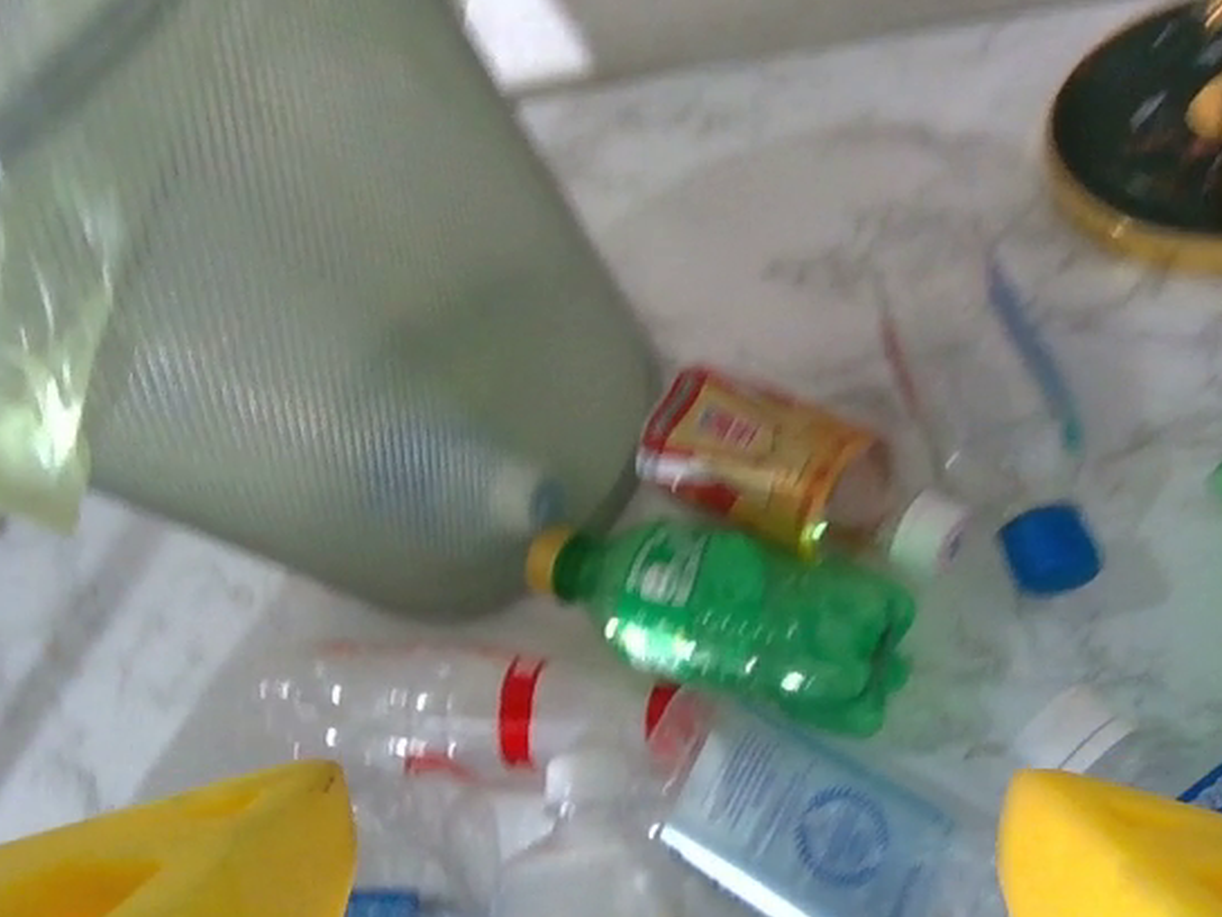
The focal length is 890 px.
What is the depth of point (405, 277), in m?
0.279
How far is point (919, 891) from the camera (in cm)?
25.1
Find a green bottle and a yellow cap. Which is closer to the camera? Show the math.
Green bottle: at (699, 603), depth: about 31.9 cm
Yellow cap: at (549, 542), depth: about 37.7 cm
Depths: 31.9 < 37.7
Closer to the camera: green bottle
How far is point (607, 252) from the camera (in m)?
0.518
